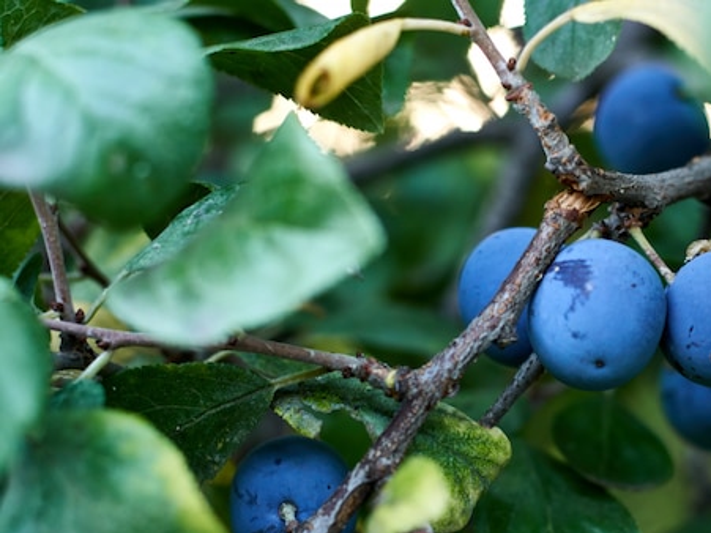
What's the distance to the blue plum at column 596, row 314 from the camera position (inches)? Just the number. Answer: 12.7
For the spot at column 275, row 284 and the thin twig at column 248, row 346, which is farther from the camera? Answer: thin twig at column 248, row 346
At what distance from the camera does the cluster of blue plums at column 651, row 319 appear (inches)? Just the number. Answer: 12.9
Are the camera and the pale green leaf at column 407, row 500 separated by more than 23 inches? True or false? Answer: False.
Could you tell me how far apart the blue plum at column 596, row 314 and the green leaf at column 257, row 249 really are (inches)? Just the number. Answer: 2.9
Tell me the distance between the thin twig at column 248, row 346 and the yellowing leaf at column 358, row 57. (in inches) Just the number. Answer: 2.3
